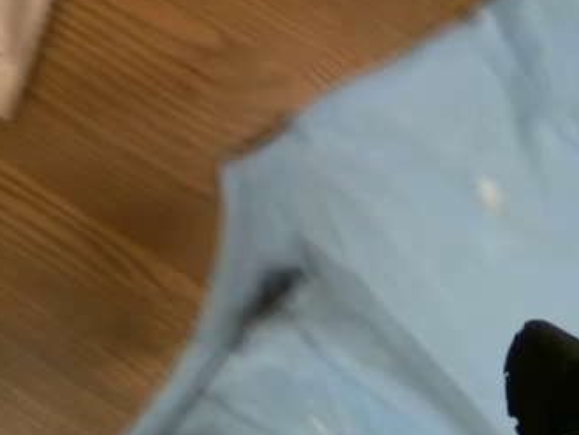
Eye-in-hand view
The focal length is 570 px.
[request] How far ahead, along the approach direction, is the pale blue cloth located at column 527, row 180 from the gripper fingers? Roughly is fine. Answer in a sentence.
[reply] The gripper's remaining advance to be level with the pale blue cloth located at column 527, row 180 is 21 cm.
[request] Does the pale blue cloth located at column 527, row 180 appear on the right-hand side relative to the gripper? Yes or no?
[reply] Yes
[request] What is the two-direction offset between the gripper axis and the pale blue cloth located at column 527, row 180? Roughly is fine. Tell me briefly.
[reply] The gripper should go 16 cm right and 9 cm down.
